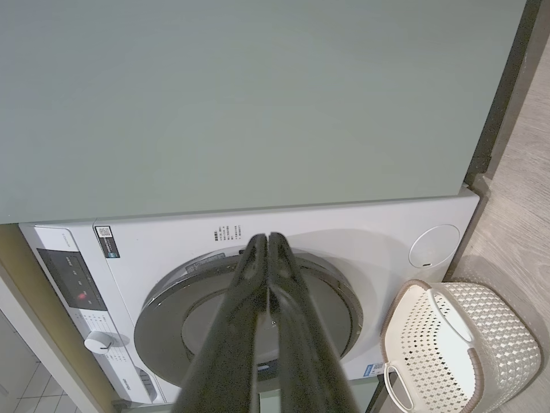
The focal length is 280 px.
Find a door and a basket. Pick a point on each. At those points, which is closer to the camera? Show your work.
Door: at (174, 304), depth ≈ 51.5 cm
Basket: at (501, 338), depth ≈ 43.4 cm
Depths: 43.4 < 51.5
Closer to the camera: basket
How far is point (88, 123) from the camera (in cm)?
36.0
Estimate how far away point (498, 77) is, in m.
0.407
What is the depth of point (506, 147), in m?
0.497
